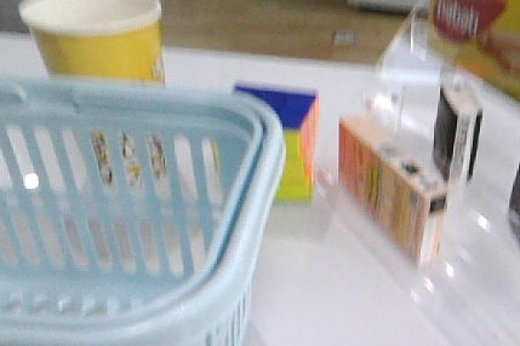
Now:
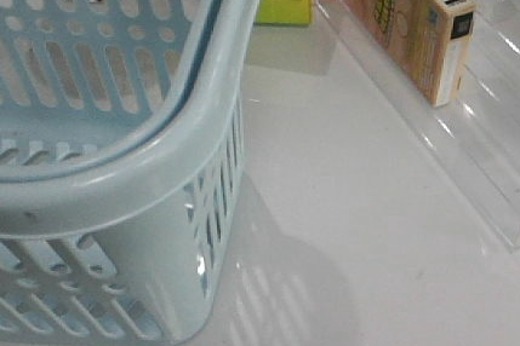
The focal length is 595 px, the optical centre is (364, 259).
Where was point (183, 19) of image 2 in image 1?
[208, 200]
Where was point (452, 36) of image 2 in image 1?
[430, 214]
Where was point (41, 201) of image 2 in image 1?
[101, 339]
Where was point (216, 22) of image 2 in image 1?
[241, 204]
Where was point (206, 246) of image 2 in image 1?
out of view
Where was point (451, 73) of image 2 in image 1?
[430, 239]
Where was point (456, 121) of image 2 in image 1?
[437, 279]
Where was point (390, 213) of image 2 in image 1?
out of view
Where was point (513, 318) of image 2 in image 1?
out of view
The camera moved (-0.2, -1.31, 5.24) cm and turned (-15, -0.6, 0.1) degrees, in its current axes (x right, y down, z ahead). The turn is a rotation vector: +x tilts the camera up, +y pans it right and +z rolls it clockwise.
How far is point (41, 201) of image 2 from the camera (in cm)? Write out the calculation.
In image 1: (101, 339)
Lens distortion: small
With the camera's turn undone = (101, 339) rotated by (15, 0.6, -0.1) degrees = (109, 183)
Disparity in x = 109 - 41 = 68 px
Pixels from centre = 109 - 364 = -255 px
Depth = (focal length * move right - pixels from centre * move ahead) / disparity = (595 * (-0.2) - (-255) * 5.24) / 68 = (-119 - (-1336.2)) / 68 = 1217.2 / 68 = 17.9 cm
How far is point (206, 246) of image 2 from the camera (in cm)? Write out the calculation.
In image 1: out of view, so can't triangulate
Estimated depth: about 32.7 cm
